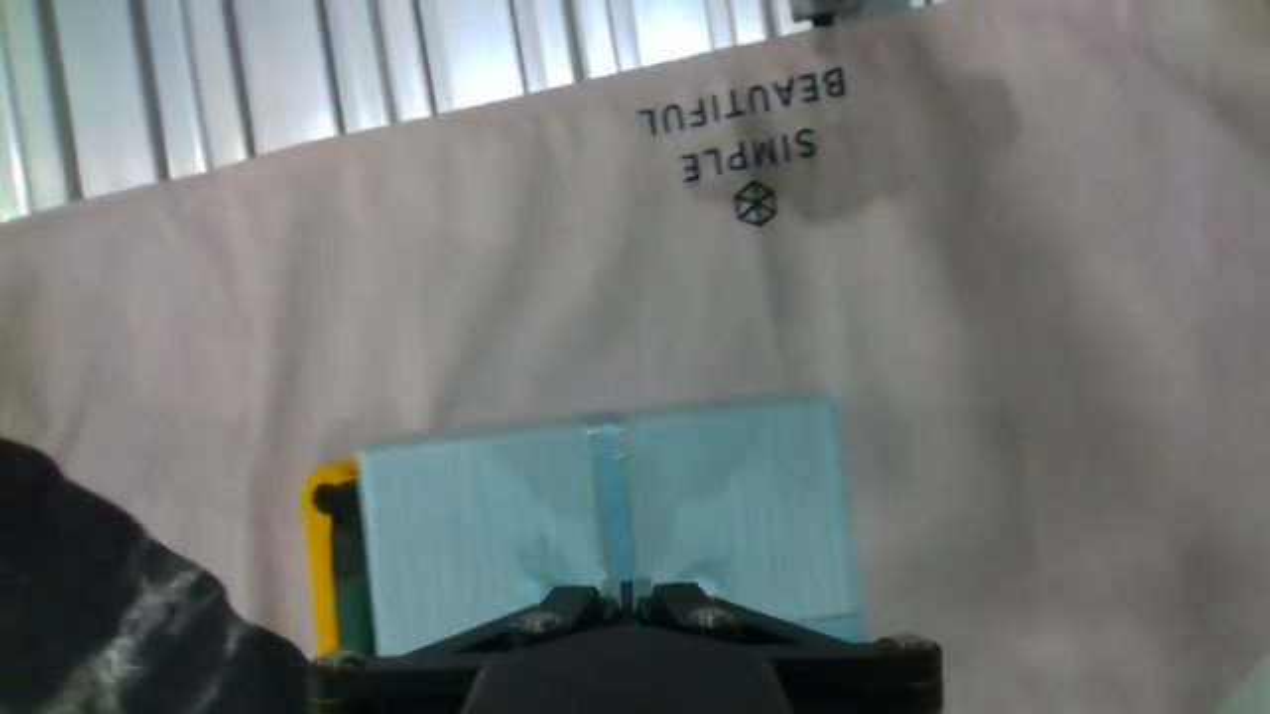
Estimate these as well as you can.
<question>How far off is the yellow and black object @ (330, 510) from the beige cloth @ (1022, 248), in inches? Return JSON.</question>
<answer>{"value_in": 11.3}</answer>
